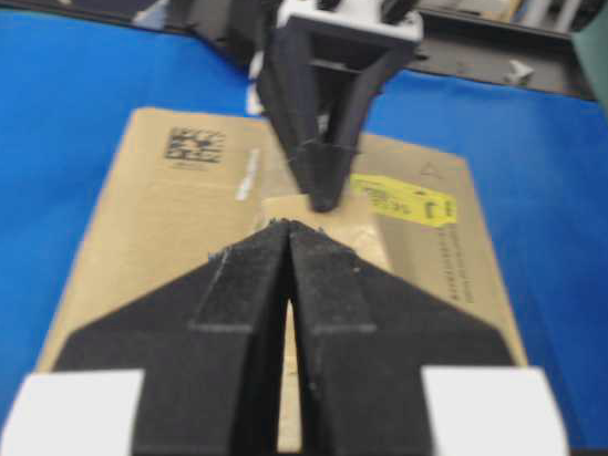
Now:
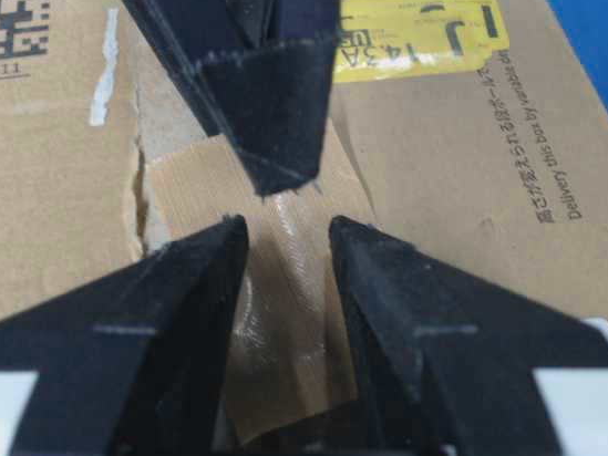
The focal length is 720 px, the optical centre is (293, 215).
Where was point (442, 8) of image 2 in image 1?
[425, 194]
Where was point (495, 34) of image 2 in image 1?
[450, 215]
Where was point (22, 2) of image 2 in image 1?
[207, 137]
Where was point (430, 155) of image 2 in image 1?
[404, 256]
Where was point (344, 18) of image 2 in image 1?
[374, 187]
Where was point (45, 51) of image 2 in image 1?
[217, 162]
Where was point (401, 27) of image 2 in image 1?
[403, 196]
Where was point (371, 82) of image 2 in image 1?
[381, 218]
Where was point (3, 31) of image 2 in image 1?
[197, 148]
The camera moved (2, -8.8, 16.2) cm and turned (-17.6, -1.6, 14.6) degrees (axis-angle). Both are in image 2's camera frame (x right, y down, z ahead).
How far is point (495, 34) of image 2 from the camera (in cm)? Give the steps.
Same point in image 1: (450, 215)
Lens distortion: small
With the camera's turn undone = (450, 215) rotated by (17.6, 1.6, -14.6) degrees = (446, -58)
Shift in y = -58 - 34 = -92 px
Pixels from centre = -58 - 215 = -273 px
Depth = (focal length * move down - pixels from centre * move ahead) / shift = (720 * (-8.8) - (-273) * 16.2) / (-92) = (-6336 - (-4422.6)) / (-92) = -1913.4 / (-92) = 20.8 cm
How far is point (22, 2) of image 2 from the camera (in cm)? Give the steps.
Same point in image 1: (207, 137)
Lens distortion: small
With the camera's turn undone = (207, 137) rotated by (17.6, 1.6, -14.6) degrees = (173, -74)
Shift in x = 173 - 22 = 151 px
Pixels from centre = 173 - 293 = -120 px
Depth = (focal length * move right - pixels from centre * move ahead) / shift = (720 * 2 - (-120) * 16.2) / 151 = (1440 - (-1944)) / 151 = 3384 / 151 = 22.4 cm
